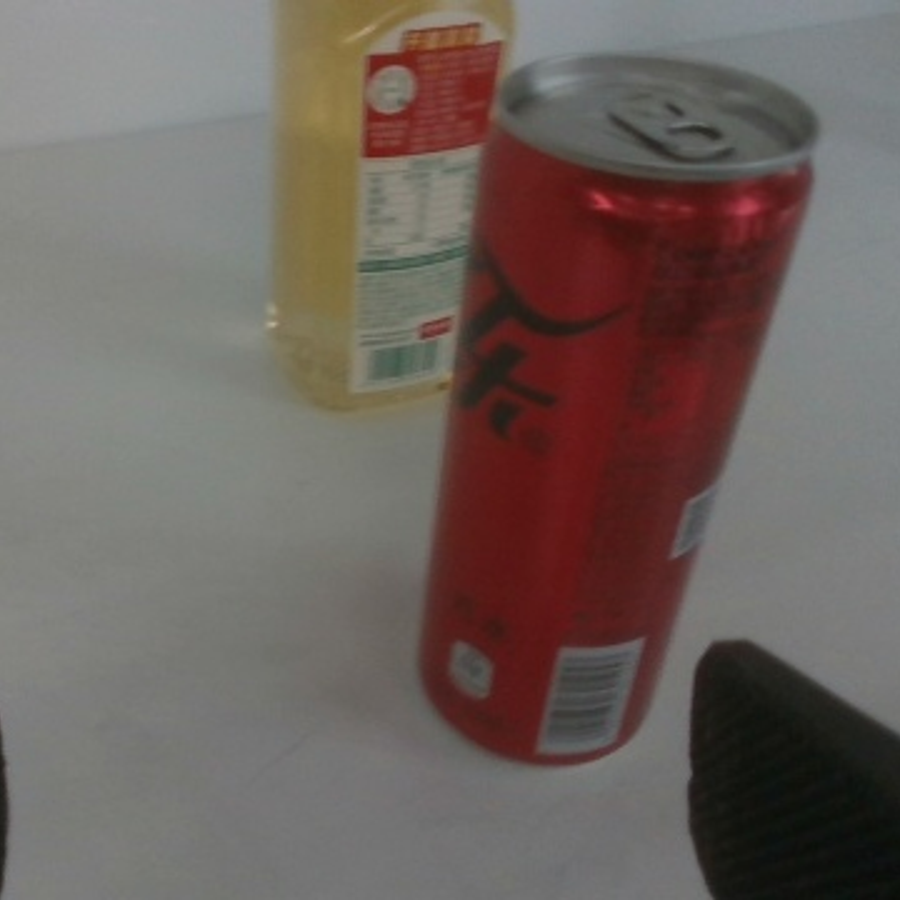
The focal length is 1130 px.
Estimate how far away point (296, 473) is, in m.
0.354
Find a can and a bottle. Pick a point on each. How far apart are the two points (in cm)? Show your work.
Can: at (646, 163), depth ≈ 17.4 cm
Bottle: at (391, 63), depth ≈ 30.5 cm
Gap across the image ≈ 6.7 cm
Depth gap = 30.5 − 17.4 = 13.1 cm
Total distance = √(gap across the image² + depth gap²) = √(6.7² + 13.1²) = 14.7 cm
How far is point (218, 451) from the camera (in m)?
0.363
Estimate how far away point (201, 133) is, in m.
0.580
